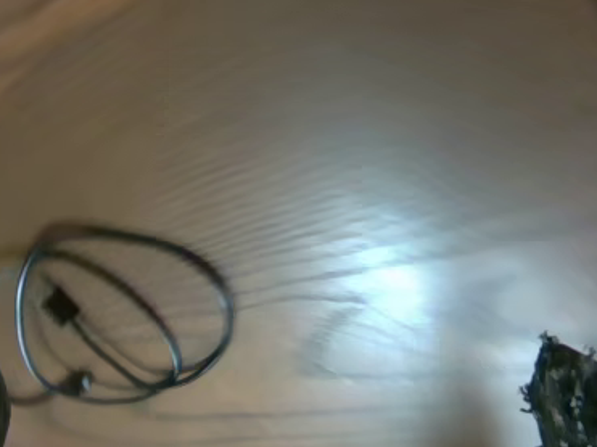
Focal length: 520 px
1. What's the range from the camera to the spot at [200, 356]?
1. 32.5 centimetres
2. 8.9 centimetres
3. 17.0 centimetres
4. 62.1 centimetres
1.
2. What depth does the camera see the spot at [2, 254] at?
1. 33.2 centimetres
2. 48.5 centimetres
1.
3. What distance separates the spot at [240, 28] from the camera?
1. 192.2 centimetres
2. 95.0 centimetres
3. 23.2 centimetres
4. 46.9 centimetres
3.
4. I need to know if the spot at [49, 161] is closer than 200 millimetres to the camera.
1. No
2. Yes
1.
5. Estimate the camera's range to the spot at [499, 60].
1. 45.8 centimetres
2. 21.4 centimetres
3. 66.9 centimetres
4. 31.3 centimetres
2.
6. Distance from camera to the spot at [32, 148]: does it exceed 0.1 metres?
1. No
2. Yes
2.
